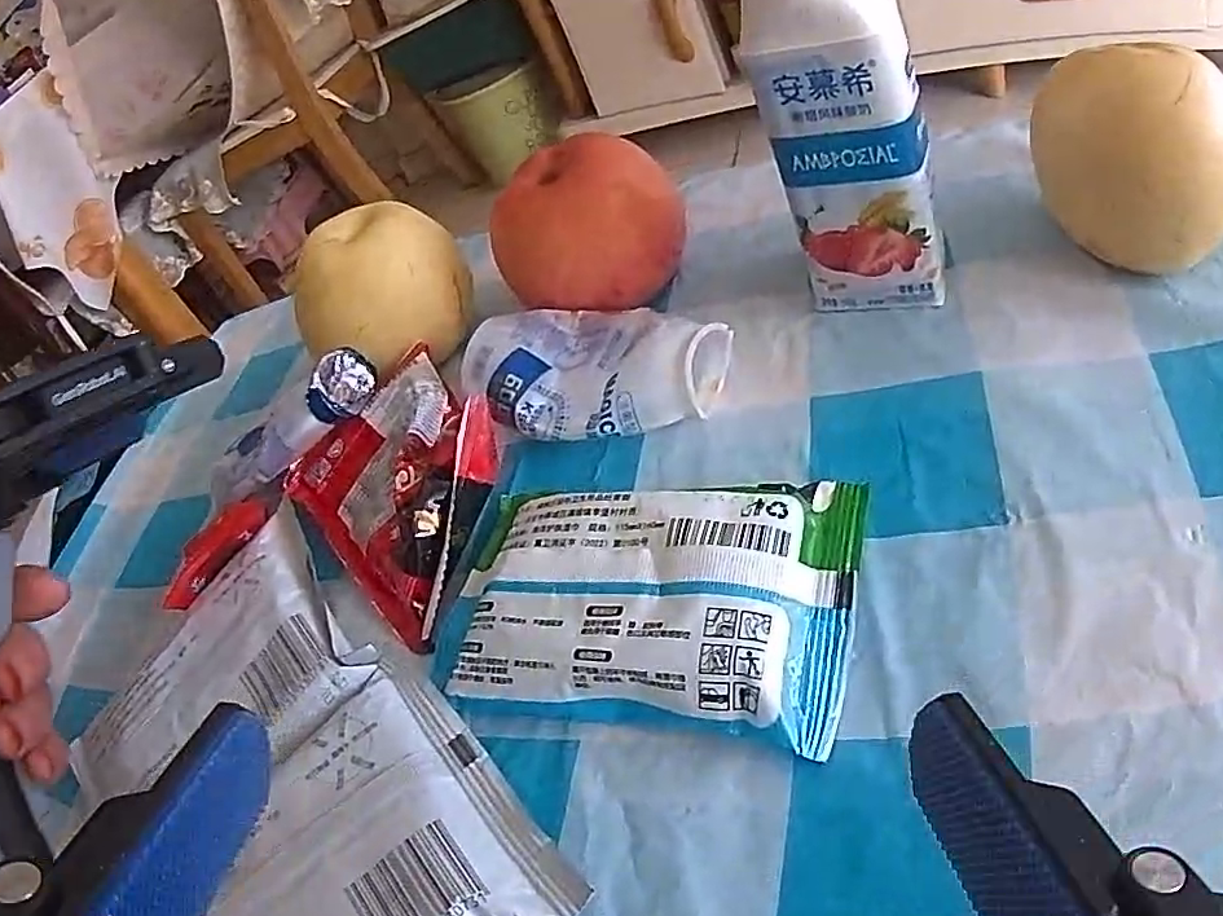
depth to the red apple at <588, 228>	282 mm
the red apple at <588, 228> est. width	76 mm
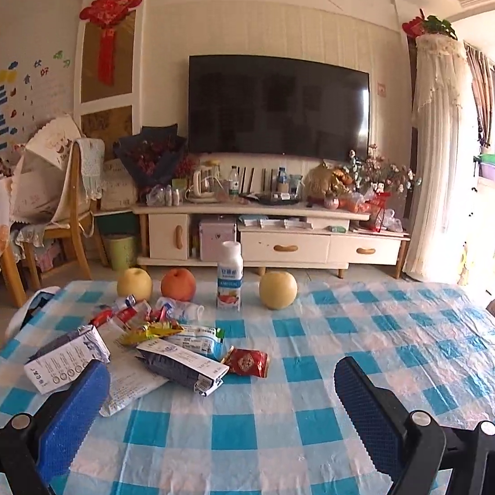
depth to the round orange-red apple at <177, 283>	579 mm
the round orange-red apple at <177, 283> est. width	75 mm
